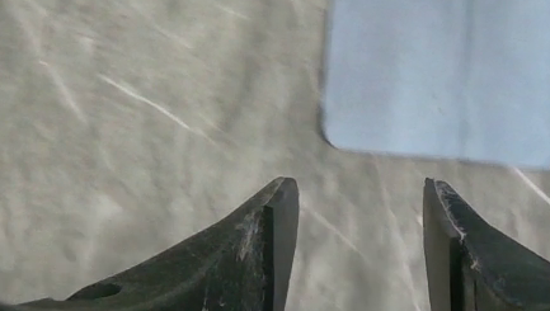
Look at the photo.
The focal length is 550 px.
depth order the point at (304, 104) vs the point at (225, 296) - farther: point at (304, 104)
depth order the point at (324, 253) vs the point at (238, 290) - farther: point at (324, 253)
depth order the point at (442, 81) vs the point at (117, 113) - farther: point at (442, 81)
depth reading for the point at (57, 212) (mm): 180
